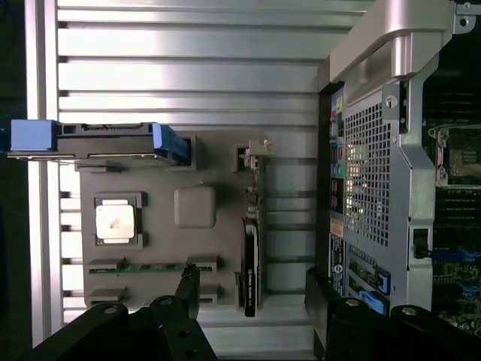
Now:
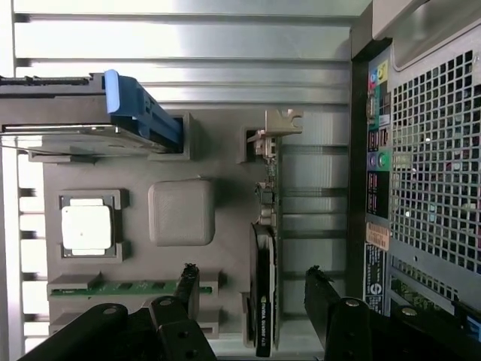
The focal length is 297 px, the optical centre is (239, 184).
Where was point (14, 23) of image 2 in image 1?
[58, 63]
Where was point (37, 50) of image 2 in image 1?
[76, 84]
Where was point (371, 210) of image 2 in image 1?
[333, 208]
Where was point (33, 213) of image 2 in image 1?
[71, 211]
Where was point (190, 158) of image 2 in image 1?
[196, 168]
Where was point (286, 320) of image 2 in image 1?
[270, 295]
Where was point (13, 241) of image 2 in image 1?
[55, 233]
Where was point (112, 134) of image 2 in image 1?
[150, 158]
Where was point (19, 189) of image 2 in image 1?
[60, 192]
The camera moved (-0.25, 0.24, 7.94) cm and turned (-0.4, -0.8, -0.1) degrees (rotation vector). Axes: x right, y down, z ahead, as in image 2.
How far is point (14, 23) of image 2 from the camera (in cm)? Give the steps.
Match in image 1: (58, 63)
Lens distortion: small
Without the rotation = (58, 63) rotated by (0.4, 0.8, 0.1) degrees = (63, 61)
Shift in x = 63 - 14 = 49 px
Pixels from centre = 63 - 239 = -176 px
Depth = (focal length * move right - pixels from centre * move ahead) / shift = (297 * (-0.25) - (-176) * 7.94) / 49 = (-74.25 - (-1397.44)) / 49 = 1323.19 / 49 = 27.0 cm
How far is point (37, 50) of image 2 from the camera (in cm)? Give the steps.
Match in image 1: (76, 84)
Lens distortion: small
Without the rotation = (76, 84) rotated by (0.4, 0.8, 0.1) degrees = (81, 82)
Shift in x = 81 - 37 = 44 px
Pixels from centre = 81 - 239 = -158 px
Depth = (focal length * move right - pixels from centre * move ahead) / shift = (297 * (-0.25) - (-158) * 7.94) / 44 = (-74.25 - (-1254.52)) / 44 = 1180.27 / 44 = 26.8 cm
